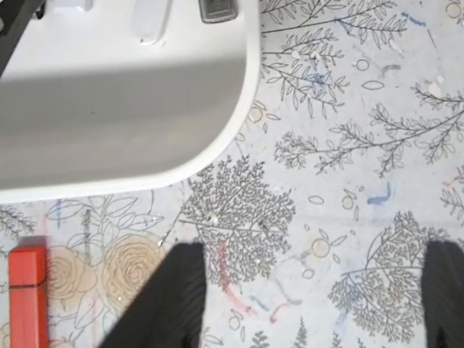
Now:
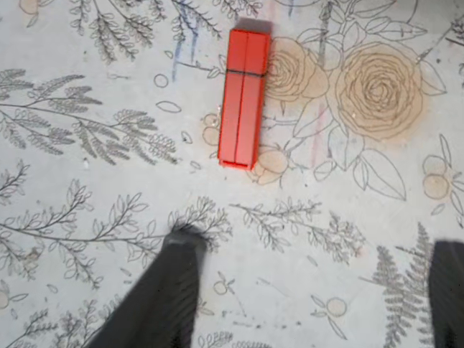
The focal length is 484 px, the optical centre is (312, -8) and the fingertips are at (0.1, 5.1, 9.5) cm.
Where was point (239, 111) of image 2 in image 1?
[24, 319]
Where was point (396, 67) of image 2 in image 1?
[145, 252]
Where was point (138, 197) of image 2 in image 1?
out of view
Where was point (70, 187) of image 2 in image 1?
out of view
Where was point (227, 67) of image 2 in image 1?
[10, 284]
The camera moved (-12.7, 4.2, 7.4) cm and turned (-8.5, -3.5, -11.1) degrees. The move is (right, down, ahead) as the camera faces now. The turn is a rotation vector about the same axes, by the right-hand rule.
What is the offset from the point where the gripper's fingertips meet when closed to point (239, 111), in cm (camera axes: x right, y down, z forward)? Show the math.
Same point in image 1: (24, 319)
Lens distortion: small
Corrected for the turn = (24, 319) rotated by (8.5, 3.5, 11.1) degrees = (37, 164)
Parallax in x = 37 - 239 = -202 px
Pixels from centre = 37 - 312 = -275 px
Depth = (focal length * move right - pixels from centre * move ahead) / parallax = (484 * (-12.7) - (-275) * 7.4) / (-202) = (-6146.8 - (-2035)) / (-202) = -4111.8 / (-202) = 20.4 cm
Right of the camera ~ -3.1 cm
Down from the camera ~ 4.6 cm
From the fingertips = (right, down, depth) - fingertips = (-3.1, 4.6, 20.4) - (0.1, 5.1, 9.5) = (-3.2, -0.5, 10.9) cm
Between the fingers? no
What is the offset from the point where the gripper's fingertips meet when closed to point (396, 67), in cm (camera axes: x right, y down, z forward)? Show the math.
Same point in image 1: (145, 252)
Lens distortion: small
Corrected for the turn = (145, 252) rotated by (8.5, 3.5, 11.1) degrees = (150, 131)
Parallax in x = 150 - 396 = -246 px
Pixels from centre = 150 - 312 = -162 px
Depth = (focal length * move right - pixels from centre * move ahead) / parallax = (484 * (-12.7) - (-162) * 7.4) / (-246) = (-6146.8 - (-1198.8)) / (-246) = -4948 / (-246) = 20.1 cm
Right of the camera ~ 3.5 cm
Down from the camera ~ 2.9 cm
From the fingertips = (right, down, depth) - fingertips = (3.5, 2.9, 20.1) - (0.1, 5.1, 9.5) = (3.4, -2.2, 10.6) cm
Between the fingers? no
